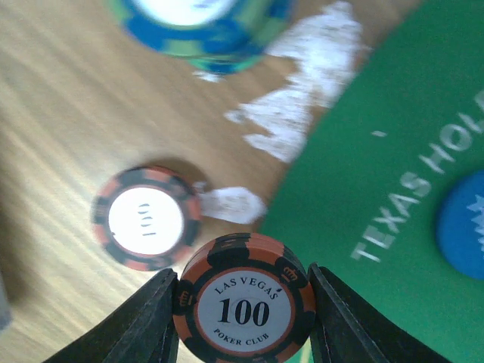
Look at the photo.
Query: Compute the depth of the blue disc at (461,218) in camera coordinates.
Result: 0.120 meters
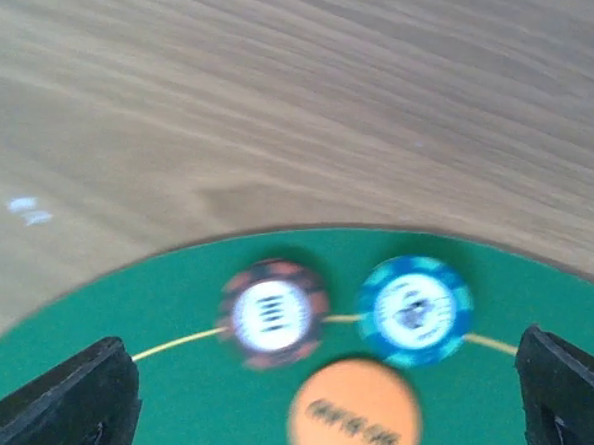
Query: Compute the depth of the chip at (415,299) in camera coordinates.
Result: 0.179 meters
